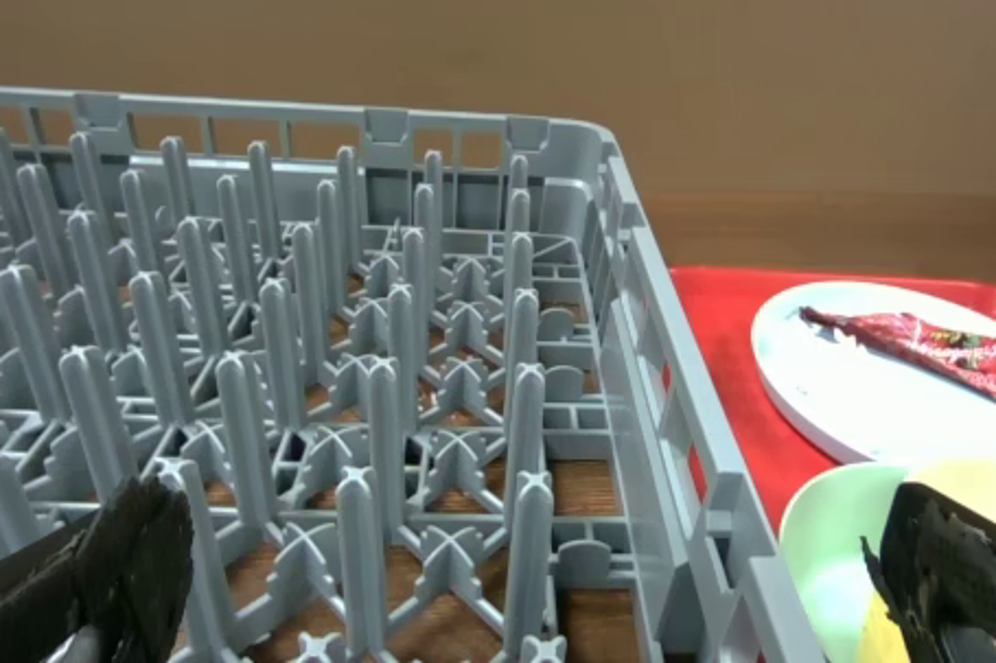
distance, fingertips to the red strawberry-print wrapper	41.4 centimeters
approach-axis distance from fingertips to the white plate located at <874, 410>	24.1 centimeters
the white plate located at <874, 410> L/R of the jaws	right
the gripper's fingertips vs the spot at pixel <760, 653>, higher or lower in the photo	higher
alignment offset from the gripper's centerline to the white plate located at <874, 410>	18.3 centimeters to the right and 16.4 centimeters down
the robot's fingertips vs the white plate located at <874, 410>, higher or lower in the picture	lower
